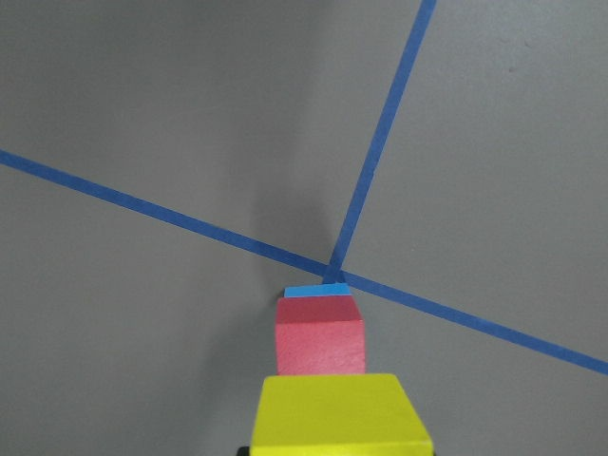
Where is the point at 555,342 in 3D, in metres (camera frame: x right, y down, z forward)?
(0.199, 0.089, 0.348)

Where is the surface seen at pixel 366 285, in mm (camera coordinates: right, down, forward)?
(48, 43, 341)

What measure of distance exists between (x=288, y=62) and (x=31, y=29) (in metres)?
0.186

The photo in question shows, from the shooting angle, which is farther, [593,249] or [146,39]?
[593,249]

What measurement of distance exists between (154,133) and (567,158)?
0.308 m

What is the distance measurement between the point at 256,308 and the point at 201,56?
19.1cm

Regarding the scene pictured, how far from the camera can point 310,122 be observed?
325 mm

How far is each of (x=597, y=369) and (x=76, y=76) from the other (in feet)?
1.503

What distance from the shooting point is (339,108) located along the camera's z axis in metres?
0.323

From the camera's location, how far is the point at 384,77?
12.61 inches

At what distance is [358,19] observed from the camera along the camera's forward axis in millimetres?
315

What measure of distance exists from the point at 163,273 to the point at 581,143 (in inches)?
12.98

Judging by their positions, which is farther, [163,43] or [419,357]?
[419,357]

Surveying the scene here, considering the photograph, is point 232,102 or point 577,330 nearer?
point 232,102

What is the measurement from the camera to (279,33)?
316 mm

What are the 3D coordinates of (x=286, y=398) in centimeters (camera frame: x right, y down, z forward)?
(-0.6, 5.9, 15.4)

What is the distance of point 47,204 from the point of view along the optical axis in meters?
0.332

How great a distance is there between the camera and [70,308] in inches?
13.52

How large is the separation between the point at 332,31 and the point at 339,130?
0.228ft

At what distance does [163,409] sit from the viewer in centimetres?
35.5

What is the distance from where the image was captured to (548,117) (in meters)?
0.325
